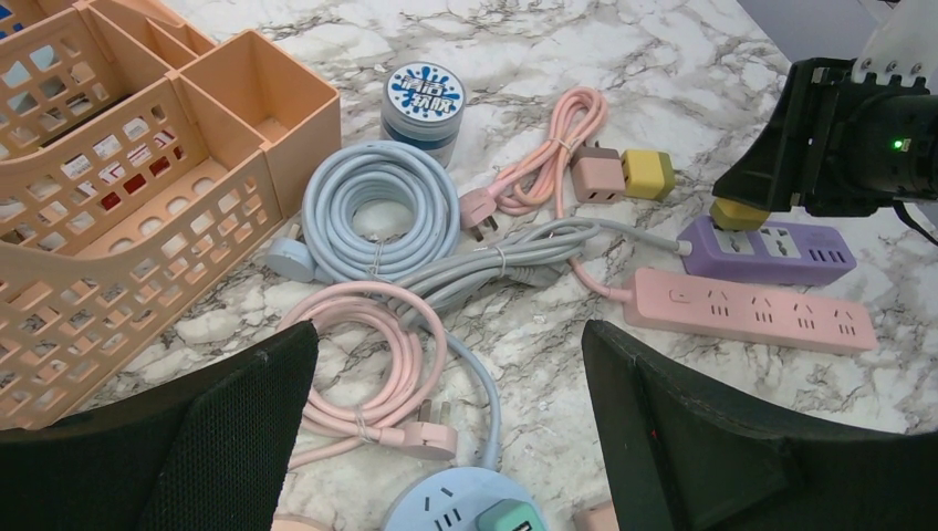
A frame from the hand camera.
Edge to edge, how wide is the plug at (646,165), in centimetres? ~4.7 centimetres
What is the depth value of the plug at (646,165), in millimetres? ~445 millimetres
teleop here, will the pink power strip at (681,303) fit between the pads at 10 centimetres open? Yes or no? Yes
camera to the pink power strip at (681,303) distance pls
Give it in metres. ~0.387 metres
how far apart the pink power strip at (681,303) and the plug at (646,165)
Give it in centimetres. ~13.8 centimetres
